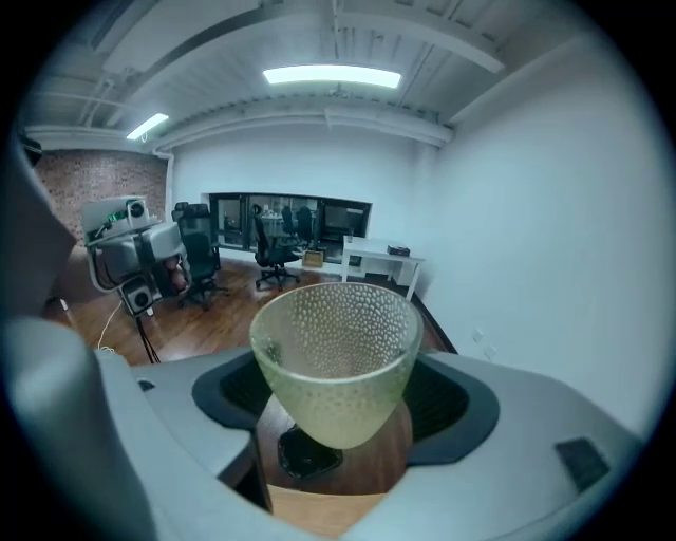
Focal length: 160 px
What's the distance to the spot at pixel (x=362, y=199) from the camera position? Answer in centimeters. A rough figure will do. 242 cm
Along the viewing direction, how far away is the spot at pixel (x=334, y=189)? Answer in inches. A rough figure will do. 95 in
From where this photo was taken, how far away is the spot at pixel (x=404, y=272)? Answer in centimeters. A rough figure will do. 236 cm
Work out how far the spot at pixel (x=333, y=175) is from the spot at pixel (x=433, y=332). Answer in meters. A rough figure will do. 2.59 m
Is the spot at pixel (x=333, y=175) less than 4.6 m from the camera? Yes
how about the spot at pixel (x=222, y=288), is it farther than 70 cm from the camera Yes
